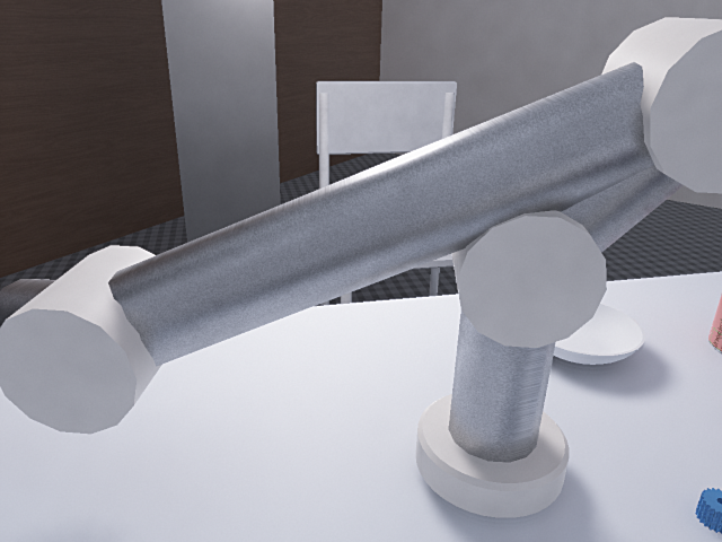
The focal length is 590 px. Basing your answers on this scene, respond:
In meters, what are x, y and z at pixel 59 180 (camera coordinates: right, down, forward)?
(-1.291, -0.388, 2.513)

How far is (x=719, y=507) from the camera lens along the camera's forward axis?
0.446m

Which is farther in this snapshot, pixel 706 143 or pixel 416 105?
pixel 416 105

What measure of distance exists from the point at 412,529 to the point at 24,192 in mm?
2470

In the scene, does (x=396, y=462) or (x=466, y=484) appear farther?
(x=396, y=462)

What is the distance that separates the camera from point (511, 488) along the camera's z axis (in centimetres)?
44.0

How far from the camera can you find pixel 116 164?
2.728 metres

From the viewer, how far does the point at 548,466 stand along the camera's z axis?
1.504 ft

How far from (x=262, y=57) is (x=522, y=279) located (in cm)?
110.1

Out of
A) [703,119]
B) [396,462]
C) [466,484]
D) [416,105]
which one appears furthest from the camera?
[416,105]

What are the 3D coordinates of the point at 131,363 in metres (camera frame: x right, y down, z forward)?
(-0.144, 0.058, 0.369)

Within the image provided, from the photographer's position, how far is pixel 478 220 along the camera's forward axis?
364 millimetres

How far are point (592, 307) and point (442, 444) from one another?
0.568 ft

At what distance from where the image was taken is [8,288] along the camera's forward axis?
42.1cm

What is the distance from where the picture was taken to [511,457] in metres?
0.461

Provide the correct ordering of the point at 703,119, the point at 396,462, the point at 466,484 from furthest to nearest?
the point at 396,462, the point at 466,484, the point at 703,119

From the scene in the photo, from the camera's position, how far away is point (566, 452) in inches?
18.77

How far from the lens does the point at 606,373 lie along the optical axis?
641mm

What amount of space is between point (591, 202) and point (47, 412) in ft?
1.245

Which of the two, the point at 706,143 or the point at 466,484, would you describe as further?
the point at 466,484

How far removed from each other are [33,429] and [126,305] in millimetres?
245

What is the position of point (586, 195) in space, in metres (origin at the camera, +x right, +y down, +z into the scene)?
(0.141, -0.047, 0.369)

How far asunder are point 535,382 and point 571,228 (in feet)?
0.428
